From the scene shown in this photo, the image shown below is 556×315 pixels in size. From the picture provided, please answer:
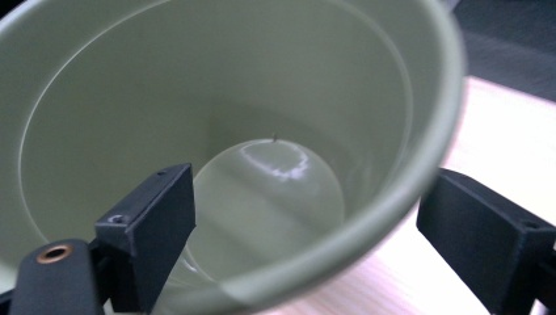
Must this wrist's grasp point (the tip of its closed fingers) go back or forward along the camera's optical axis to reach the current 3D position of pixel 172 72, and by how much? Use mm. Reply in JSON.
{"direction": "forward", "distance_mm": 87}

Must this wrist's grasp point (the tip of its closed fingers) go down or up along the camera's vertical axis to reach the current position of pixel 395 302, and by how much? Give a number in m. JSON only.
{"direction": "down", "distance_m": 0.116}

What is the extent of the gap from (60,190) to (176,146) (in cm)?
7.5

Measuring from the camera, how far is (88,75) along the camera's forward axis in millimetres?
178

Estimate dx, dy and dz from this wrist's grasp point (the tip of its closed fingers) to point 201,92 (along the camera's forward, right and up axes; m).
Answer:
(0.097, -0.065, 0.054)

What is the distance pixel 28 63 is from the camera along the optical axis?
0.518 ft

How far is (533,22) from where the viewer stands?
4.686ft

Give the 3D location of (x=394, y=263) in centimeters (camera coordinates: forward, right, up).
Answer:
(25.6, 10.5, -9.5)

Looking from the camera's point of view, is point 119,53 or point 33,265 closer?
point 33,265

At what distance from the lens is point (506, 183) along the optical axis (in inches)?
11.23

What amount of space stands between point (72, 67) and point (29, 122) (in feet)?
0.133

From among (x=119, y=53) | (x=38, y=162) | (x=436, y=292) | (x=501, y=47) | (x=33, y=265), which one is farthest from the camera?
(x=501, y=47)

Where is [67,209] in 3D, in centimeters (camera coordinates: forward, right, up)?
(16.1, -12.0, -3.0)

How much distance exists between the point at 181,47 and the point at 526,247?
0.667ft

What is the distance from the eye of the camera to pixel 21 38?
0.500 ft

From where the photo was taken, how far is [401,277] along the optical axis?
0.817 feet

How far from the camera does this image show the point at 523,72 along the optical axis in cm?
125.1

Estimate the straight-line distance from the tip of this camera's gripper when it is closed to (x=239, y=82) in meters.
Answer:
0.120

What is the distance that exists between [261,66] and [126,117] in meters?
0.099

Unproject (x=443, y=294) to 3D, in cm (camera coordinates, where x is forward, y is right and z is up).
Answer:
(23.9, 14.1, -11.6)

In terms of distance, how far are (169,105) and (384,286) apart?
231 mm

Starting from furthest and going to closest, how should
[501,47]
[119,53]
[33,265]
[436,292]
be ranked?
[501,47] > [436,292] > [119,53] > [33,265]

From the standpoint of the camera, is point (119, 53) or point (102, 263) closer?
point (102, 263)

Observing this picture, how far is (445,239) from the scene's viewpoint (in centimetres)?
8.3

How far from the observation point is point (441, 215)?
8.5 centimetres

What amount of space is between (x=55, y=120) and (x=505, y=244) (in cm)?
21.6

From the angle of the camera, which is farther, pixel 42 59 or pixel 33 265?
pixel 42 59
